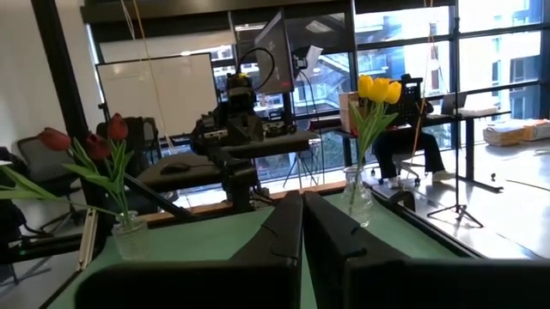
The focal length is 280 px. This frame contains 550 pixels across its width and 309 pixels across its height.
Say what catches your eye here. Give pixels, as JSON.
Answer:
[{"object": "clear vase", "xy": [129, 233]}]

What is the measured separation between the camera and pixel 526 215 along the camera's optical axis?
2.22 m

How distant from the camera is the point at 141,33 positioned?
125.40 inches

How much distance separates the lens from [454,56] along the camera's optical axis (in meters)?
4.00

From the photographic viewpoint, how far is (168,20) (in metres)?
3.29

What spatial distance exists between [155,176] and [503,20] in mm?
5124

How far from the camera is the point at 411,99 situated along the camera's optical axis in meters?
2.41

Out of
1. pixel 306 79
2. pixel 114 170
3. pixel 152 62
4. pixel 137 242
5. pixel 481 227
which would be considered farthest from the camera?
pixel 306 79

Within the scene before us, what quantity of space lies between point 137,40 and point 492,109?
3.81 meters

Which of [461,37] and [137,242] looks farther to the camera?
[461,37]

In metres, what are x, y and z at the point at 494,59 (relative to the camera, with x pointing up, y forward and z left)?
(1.404, 4.091, -3.173)

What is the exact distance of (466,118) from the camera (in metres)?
2.56

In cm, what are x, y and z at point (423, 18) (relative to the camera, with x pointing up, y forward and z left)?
(189.6, 385.4, -199.1)

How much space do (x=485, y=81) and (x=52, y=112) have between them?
5766 millimetres

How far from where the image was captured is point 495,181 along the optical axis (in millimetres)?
2917

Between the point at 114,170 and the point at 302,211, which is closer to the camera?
the point at 302,211

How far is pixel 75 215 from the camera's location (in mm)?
3067

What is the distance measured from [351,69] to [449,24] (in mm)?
1589
